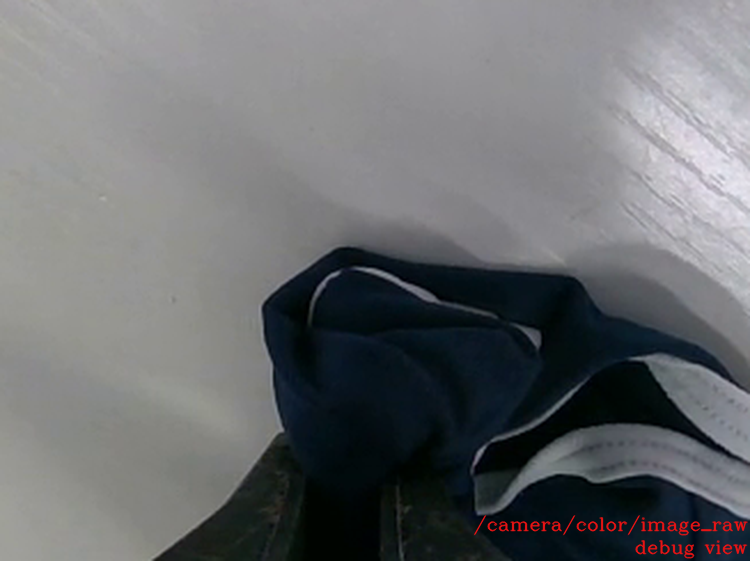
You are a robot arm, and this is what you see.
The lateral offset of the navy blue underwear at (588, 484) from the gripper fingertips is 4.0 cm to the right.
